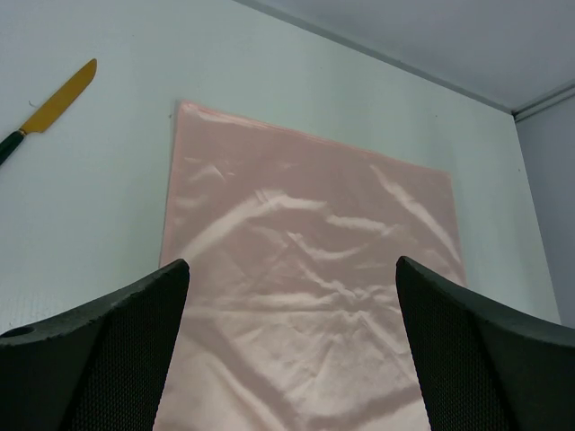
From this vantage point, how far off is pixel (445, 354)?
100 mm.

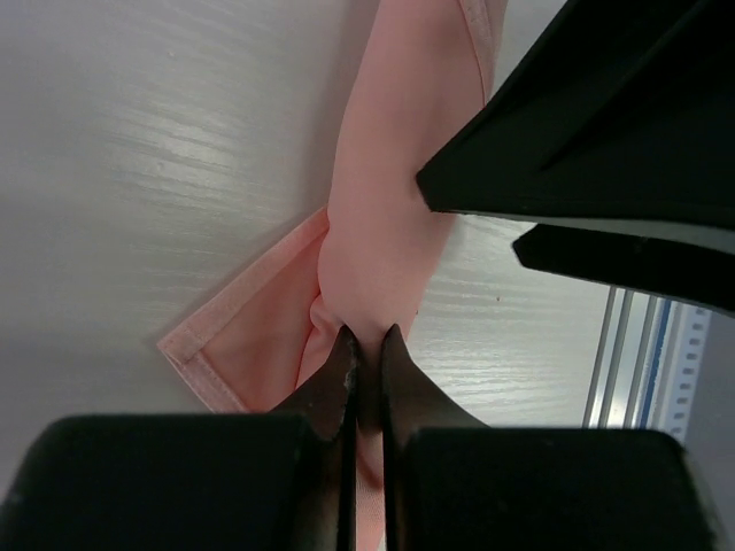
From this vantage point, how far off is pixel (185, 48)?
123 mm.

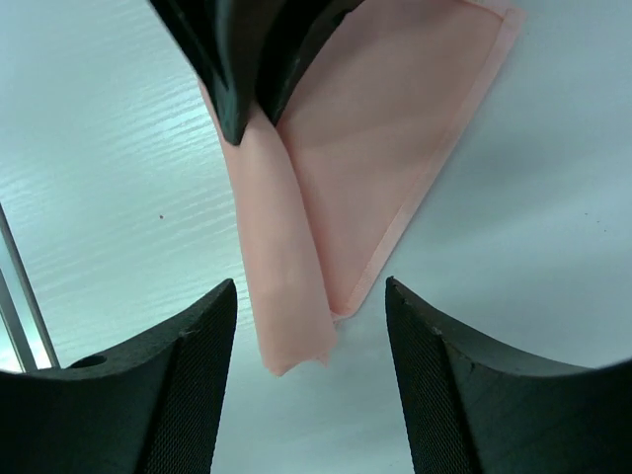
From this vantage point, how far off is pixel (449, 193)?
210 mm.

